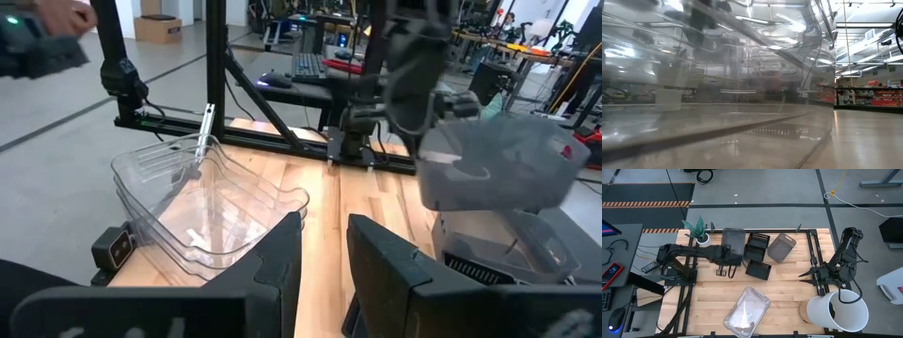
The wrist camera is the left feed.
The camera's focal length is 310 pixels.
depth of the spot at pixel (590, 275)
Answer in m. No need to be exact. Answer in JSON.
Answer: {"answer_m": 1.7}
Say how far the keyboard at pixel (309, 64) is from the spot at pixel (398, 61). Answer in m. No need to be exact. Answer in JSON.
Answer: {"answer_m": 1.0}
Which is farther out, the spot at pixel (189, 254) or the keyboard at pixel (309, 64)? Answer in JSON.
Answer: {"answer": "keyboard at pixel (309, 64)"}
